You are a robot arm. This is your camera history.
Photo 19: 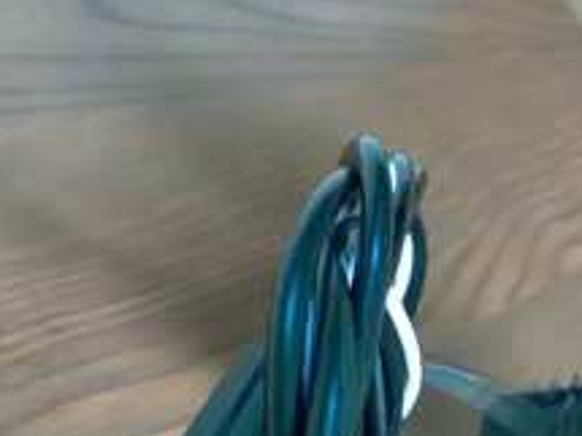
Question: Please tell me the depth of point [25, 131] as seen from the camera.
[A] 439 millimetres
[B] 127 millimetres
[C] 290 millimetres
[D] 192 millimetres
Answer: [A]

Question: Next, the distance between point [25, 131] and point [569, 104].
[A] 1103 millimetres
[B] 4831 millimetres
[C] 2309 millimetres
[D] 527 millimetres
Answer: [D]

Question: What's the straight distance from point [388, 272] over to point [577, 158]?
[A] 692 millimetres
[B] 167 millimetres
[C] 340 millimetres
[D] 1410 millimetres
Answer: [A]

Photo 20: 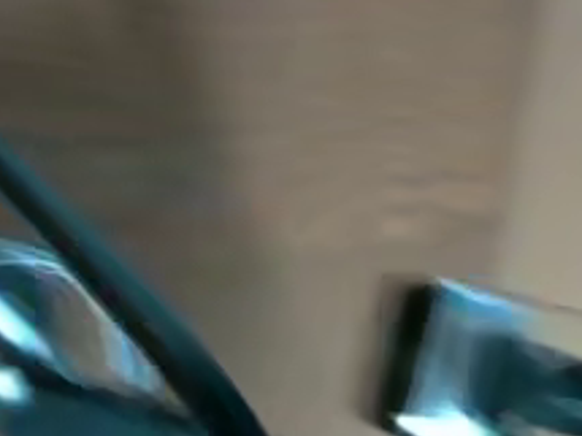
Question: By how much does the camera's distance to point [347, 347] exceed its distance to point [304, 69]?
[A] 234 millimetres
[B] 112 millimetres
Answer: [B]

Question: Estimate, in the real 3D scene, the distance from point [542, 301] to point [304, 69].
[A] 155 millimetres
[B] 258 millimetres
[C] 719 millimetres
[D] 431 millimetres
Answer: [D]

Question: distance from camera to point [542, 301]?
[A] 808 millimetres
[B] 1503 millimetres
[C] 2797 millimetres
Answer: [A]

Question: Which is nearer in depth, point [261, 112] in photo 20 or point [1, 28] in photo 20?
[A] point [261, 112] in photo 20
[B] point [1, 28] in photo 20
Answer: [B]

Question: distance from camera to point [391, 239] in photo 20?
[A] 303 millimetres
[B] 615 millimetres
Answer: [B]

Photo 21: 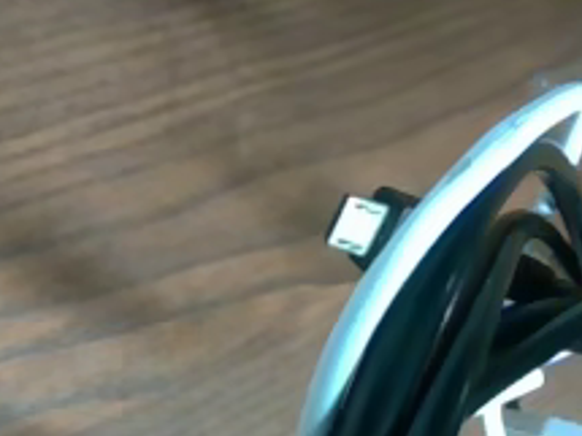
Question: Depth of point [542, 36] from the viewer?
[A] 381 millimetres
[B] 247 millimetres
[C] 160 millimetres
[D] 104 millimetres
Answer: [A]

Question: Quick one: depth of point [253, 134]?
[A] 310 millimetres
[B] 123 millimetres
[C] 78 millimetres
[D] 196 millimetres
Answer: [A]

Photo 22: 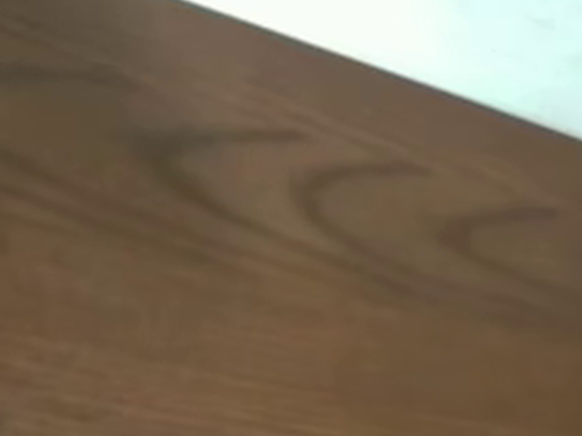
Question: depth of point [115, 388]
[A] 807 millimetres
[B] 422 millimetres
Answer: [B]

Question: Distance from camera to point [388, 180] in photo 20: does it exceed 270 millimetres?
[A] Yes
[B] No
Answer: [A]

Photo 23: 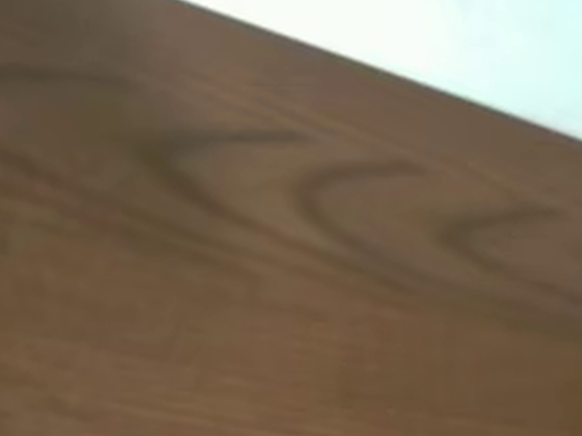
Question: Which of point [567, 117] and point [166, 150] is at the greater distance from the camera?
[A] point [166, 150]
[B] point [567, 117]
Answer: [B]

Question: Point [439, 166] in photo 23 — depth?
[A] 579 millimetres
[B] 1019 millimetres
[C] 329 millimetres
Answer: [A]

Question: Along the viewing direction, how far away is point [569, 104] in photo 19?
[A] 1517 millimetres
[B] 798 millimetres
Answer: [B]

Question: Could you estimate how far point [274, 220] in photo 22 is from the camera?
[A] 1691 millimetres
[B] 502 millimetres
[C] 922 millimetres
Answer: [B]

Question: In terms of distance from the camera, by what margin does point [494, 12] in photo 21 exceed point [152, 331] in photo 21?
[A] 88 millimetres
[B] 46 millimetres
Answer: [A]

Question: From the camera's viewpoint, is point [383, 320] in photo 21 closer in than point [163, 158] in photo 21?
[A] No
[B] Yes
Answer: [B]

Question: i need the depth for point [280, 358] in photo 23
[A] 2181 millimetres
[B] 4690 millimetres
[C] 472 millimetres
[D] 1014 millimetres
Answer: [C]

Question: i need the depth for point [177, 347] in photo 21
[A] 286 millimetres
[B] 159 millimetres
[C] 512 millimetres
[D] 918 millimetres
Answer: [A]

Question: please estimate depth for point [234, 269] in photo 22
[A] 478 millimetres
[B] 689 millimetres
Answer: [A]

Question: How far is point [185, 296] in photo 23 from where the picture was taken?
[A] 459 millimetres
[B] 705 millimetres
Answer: [A]

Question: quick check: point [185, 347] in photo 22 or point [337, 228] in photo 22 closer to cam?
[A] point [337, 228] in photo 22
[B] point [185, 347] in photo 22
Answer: [B]

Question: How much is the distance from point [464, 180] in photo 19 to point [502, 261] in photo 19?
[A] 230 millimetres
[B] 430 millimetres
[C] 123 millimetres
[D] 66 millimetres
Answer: [D]

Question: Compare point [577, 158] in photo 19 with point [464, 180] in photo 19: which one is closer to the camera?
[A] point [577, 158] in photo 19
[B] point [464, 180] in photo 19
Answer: [B]

